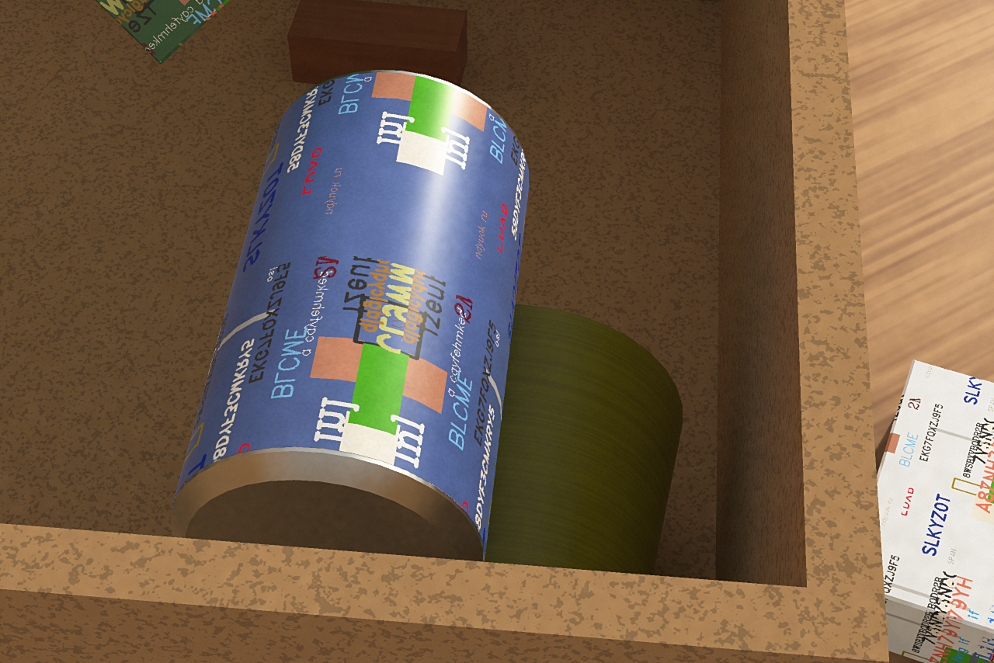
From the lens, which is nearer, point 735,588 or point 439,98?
point 735,588

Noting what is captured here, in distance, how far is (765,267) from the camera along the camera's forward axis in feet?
1.273

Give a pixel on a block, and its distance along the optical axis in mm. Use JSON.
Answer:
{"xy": [376, 39], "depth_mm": 596}

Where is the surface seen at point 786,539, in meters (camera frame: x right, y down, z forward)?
(0.054, 0.039, 0.309)

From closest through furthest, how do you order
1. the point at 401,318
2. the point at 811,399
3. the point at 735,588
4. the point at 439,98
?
the point at 735,588, the point at 811,399, the point at 401,318, the point at 439,98

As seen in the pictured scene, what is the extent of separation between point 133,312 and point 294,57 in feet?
0.407

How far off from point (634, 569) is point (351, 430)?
10.8 centimetres

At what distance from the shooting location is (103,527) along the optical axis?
0.484 meters

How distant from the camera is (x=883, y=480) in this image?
466mm

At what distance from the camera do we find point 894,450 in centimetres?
47.3

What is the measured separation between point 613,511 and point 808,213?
0.102m

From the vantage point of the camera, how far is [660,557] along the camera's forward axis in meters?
0.476

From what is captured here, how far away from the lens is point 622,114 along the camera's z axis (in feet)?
1.975

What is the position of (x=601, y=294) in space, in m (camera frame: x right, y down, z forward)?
(0.035, -0.012, 0.544)

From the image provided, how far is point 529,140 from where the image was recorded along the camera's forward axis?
593mm

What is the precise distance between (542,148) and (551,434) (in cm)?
20.9

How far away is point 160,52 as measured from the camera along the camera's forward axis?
406 mm

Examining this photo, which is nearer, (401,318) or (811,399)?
(811,399)
